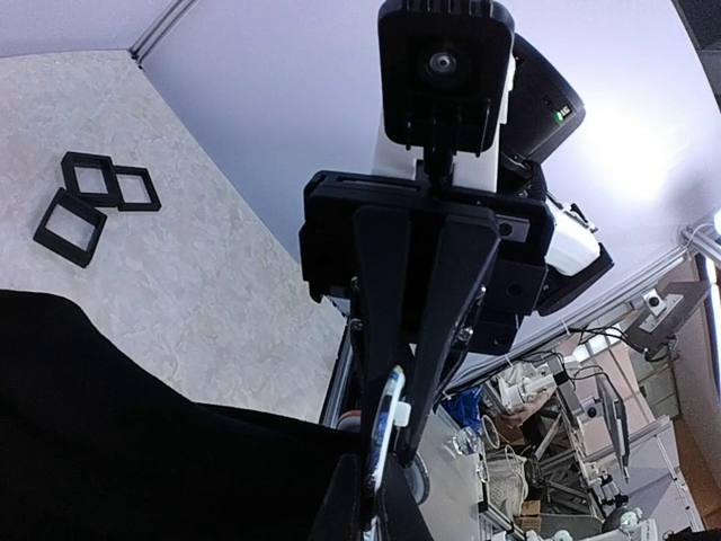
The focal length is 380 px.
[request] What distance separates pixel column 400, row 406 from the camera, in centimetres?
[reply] About 10.0 cm.
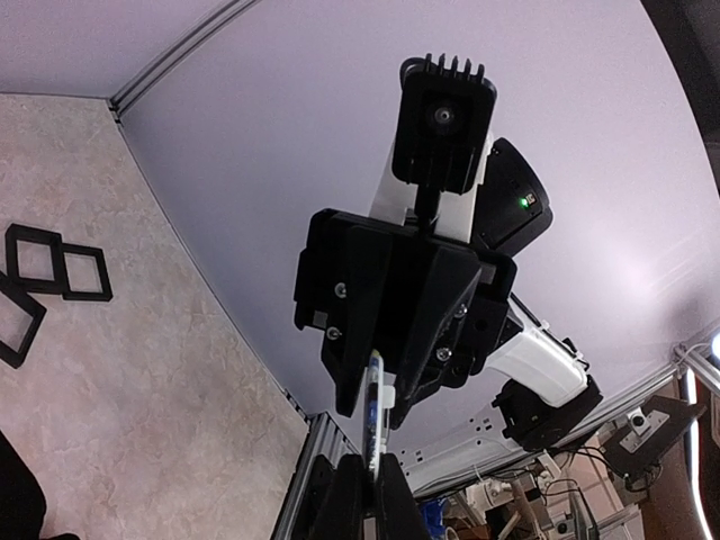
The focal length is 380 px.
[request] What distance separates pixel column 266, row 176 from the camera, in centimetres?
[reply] About 64.0 cm.
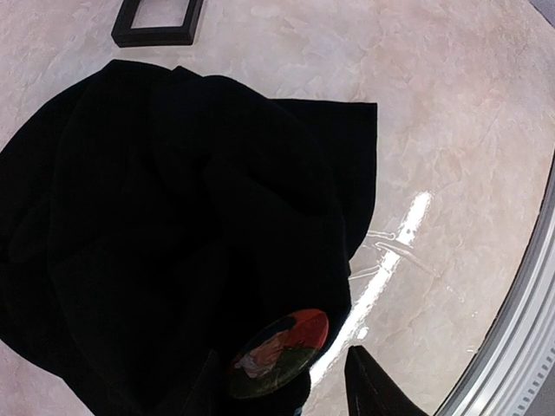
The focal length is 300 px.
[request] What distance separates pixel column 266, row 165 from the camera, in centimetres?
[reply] About 16.2 cm.
